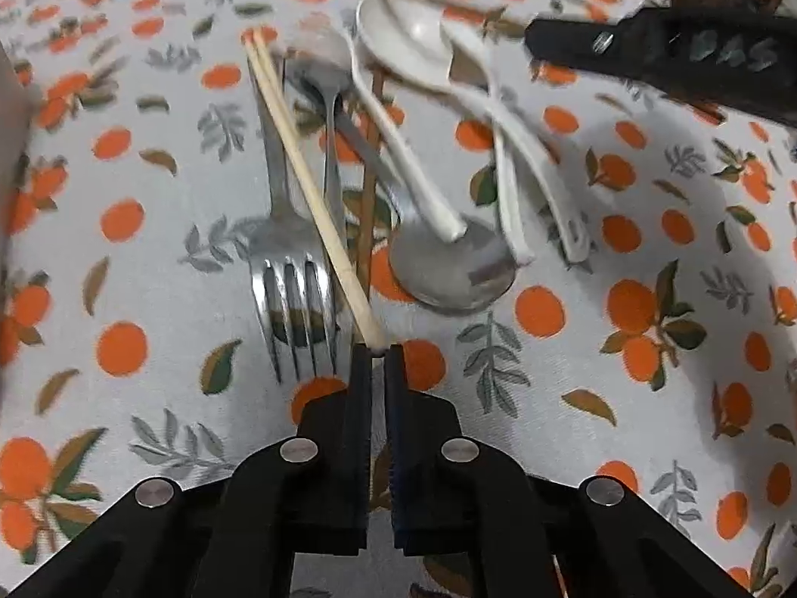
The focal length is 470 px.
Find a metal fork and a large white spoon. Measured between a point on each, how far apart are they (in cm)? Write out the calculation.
Metal fork: at (284, 249), depth ≈ 17.1 cm
Large white spoon: at (380, 30), depth ≈ 22.3 cm
Offset in the image plane ≈ 11.8 cm
Depth offset = 22.3 − 17.1 = 5.2 cm
Total distance = √(offset in the image plane² + depth offset²) = √(11.8² + 5.2²) = 12.9 cm
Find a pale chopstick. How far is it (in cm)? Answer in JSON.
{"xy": [317, 208], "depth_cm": 18.0}
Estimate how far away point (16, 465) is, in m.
0.118
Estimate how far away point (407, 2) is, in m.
0.234
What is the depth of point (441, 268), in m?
0.170
